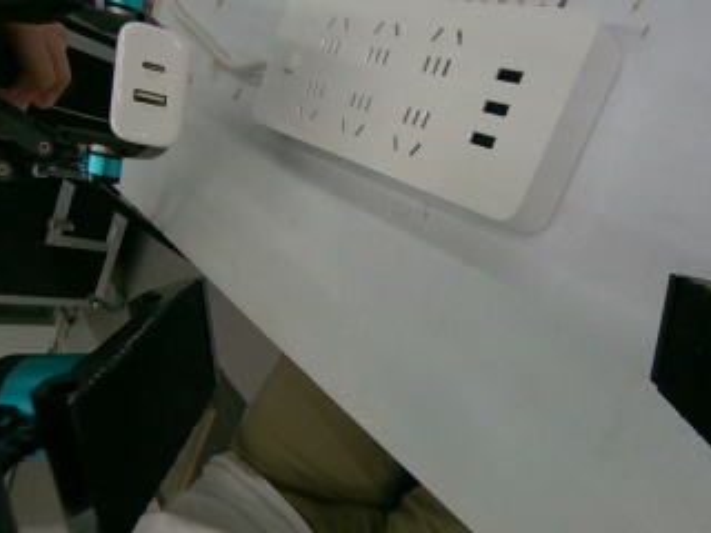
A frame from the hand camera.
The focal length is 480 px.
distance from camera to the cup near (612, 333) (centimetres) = can't see any cup
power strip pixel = (434, 101)
